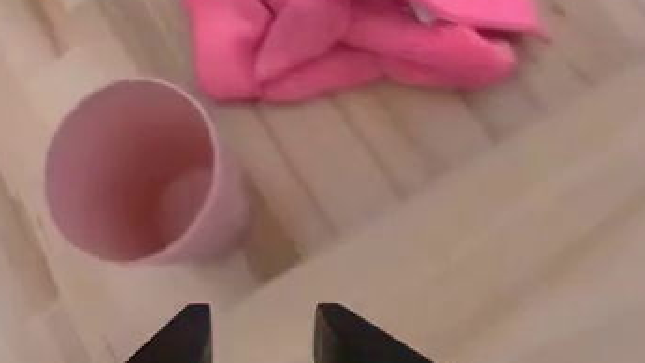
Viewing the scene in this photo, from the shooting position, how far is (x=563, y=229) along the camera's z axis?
281mm

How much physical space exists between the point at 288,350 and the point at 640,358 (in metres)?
0.143

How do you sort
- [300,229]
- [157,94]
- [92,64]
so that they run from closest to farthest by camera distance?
[157,94], [300,229], [92,64]

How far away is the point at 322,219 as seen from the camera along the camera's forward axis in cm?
33.7

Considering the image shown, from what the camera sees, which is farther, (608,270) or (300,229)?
(300,229)

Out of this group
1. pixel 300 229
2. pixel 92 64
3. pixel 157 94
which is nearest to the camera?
pixel 157 94

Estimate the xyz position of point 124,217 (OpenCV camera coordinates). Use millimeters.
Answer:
(-104, 19, 304)

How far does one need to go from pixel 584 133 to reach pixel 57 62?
0.308 meters

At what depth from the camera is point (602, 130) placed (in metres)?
0.290

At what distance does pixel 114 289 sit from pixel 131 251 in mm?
65

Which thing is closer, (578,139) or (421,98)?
(578,139)

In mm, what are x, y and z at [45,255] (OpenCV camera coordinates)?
(-171, 46, 351)

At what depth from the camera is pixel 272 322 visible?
0.931 ft

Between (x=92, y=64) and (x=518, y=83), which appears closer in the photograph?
(x=518, y=83)

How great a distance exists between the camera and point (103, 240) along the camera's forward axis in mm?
271

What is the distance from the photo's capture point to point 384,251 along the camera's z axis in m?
0.287

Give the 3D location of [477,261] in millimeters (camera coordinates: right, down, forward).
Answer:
(67, 36, 281)

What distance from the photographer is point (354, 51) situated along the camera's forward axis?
1.096 ft

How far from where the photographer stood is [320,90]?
0.346 meters

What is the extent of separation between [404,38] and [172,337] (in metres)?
0.259

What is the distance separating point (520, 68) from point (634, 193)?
9.4 centimetres

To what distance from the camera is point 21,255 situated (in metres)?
0.354

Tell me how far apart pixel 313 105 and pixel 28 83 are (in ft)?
0.631
